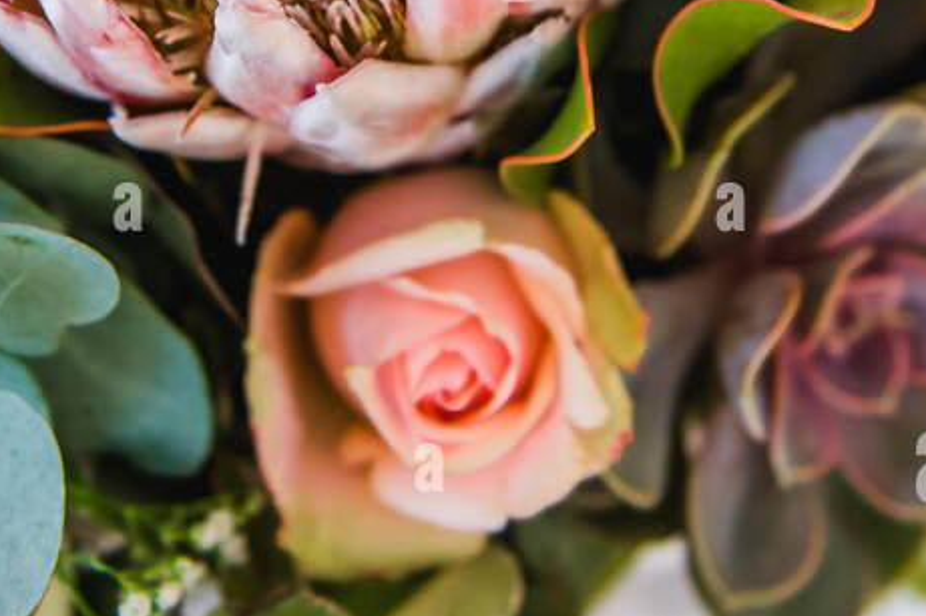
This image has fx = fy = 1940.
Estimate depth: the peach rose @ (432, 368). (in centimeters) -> Roughly 30.7 centimeters.
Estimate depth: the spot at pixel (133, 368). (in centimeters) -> Roughly 31.9 centimeters.
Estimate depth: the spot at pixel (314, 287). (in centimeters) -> Roughly 30.9 centimeters.
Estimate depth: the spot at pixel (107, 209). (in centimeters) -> Roughly 32.3 centimeters.
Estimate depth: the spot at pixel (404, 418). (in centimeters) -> Roughly 30.5 centimeters.
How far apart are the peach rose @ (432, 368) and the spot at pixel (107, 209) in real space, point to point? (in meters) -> Around 0.061 meters.
